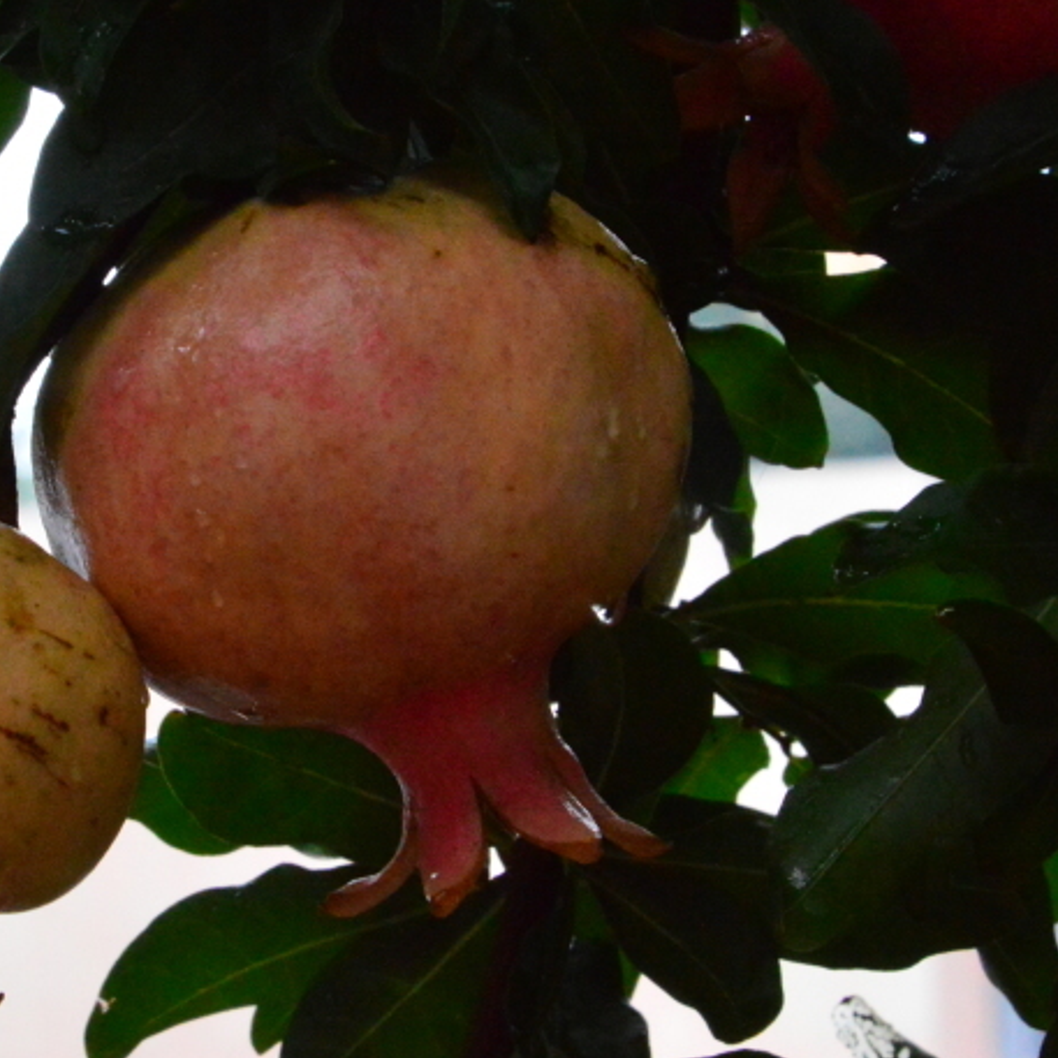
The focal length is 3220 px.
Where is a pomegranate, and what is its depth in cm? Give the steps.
Pixel: (378, 491)
Edges: (228, 214), (591, 855)
Span in the image = √((591 − 228)² + (855 − 214)²) = 737 px
Physical span ≈ 9.4 cm
Distance from the camera = focal length × physical span ÷ span in the image = 3220 × 9.4 ÷ 737 = 41.1 cm
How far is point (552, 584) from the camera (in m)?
0.410
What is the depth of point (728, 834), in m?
0.525
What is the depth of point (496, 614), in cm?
40.8
